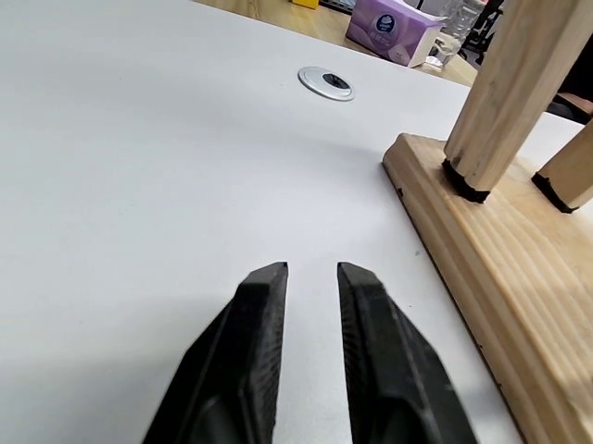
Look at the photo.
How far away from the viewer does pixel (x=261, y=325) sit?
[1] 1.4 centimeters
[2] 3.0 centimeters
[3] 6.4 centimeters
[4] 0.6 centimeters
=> [3] 6.4 centimeters
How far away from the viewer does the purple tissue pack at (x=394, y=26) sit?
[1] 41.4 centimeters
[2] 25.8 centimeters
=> [1] 41.4 centimeters
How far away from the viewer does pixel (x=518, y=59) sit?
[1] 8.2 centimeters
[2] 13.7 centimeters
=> [2] 13.7 centimeters
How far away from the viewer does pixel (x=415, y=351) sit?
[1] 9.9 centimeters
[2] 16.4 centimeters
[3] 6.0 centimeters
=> [3] 6.0 centimeters
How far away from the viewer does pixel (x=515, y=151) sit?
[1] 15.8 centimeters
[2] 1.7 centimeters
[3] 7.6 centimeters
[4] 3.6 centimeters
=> [1] 15.8 centimeters
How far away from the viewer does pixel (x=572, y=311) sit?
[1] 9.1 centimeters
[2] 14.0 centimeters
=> [2] 14.0 centimeters
